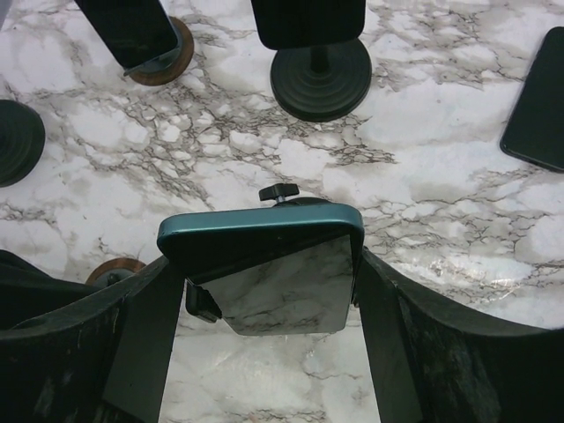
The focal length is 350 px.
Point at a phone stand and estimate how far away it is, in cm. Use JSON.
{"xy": [22, 129], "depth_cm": 41.8}
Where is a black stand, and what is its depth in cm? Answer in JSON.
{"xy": [320, 83], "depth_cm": 37.3}
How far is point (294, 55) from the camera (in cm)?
38.2
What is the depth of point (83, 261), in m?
0.392
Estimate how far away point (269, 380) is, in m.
0.341
